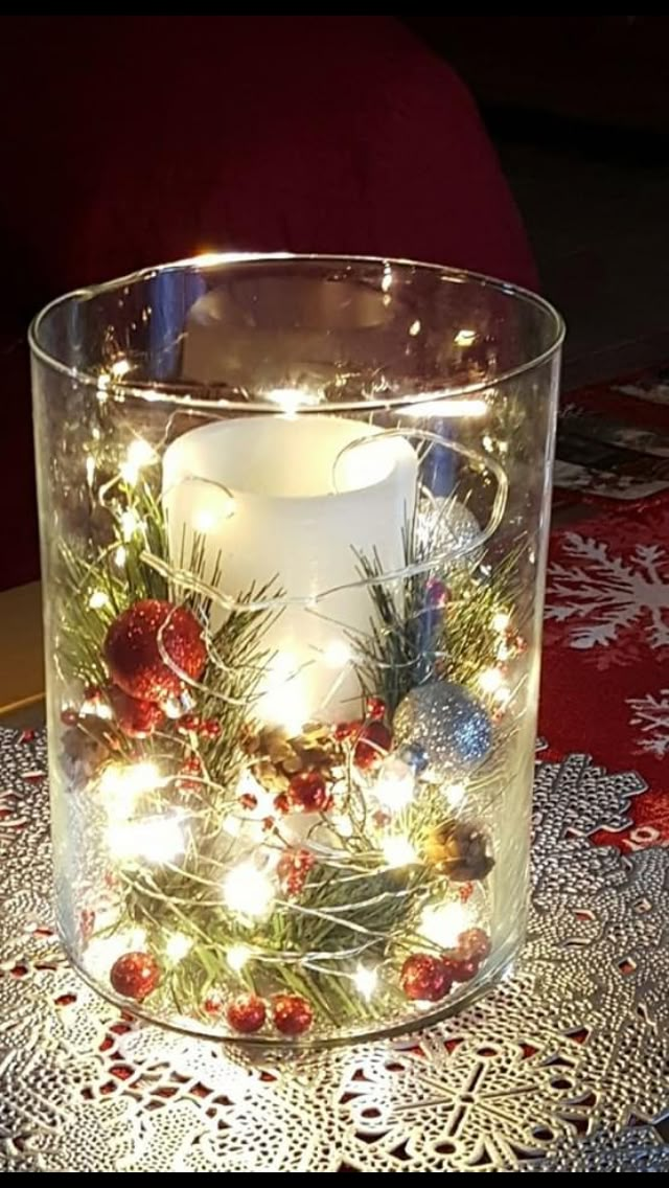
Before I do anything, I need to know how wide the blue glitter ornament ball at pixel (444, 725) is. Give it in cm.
Approx. 3.0 cm
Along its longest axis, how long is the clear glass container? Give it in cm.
Approx. 23.1 cm
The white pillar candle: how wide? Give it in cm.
Approx. 7.1 cm
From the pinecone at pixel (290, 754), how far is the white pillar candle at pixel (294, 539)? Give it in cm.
Approx. 6.3 cm
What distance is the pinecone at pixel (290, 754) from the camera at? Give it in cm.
Approx. 74.3 cm
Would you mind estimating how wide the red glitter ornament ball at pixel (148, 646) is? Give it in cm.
Approx. 3.0 cm
